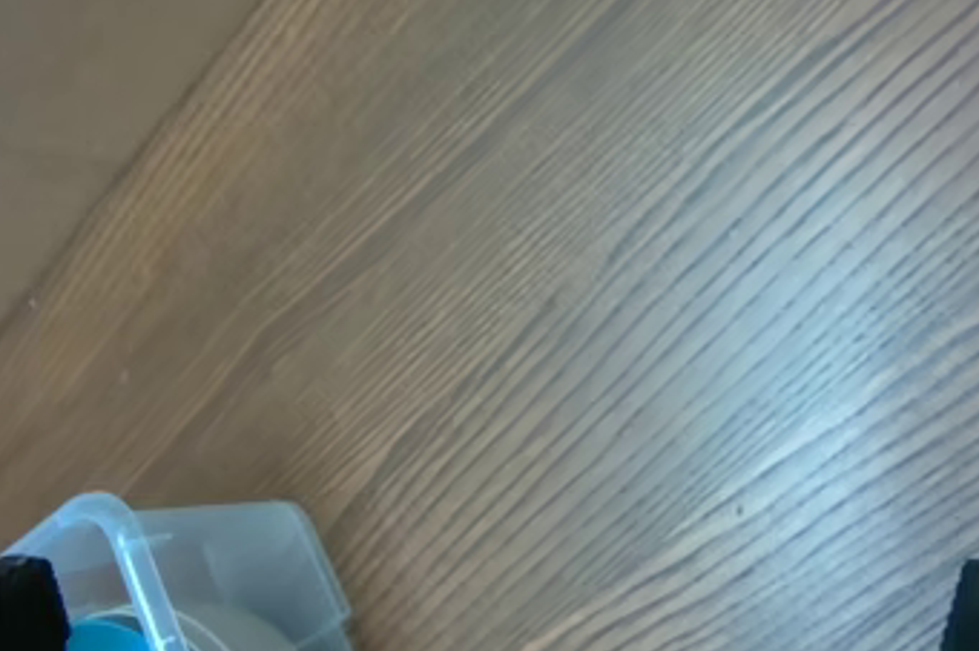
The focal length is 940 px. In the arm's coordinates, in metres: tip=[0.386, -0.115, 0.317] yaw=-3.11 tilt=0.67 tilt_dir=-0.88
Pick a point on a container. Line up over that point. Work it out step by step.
Container: pixel (208, 575)
Going straight down, the gripper lands at: (836, 413)
Offset right in the image: about -0.289 m
Offset up in the image: about -0.086 m
Image right, in the arm's axes = (cos(yaw), sin(yaw)) = (cos(-3.11), sin(-3.11)) = (-1.000, -0.032)
Image up, in the arm's axes = (-sin(yaw), cos(yaw)) = (0.032, -1.000)
Move = offset right * image right + offset up * image up = -0.289 * (-1.000, -0.032) + (-0.086) * (0.032, -1.000) = (0.286, 0.095) m
Goal = tip + move = (0.386, -0.115) + (0.286, 0.095) = (0.672, -0.020) m
Length of the move = sqrt(0.286^2 + 0.095^2) = 0.301 m
Lined up before moving (within 0.02 m)? 0.301 >= 0.02, so no
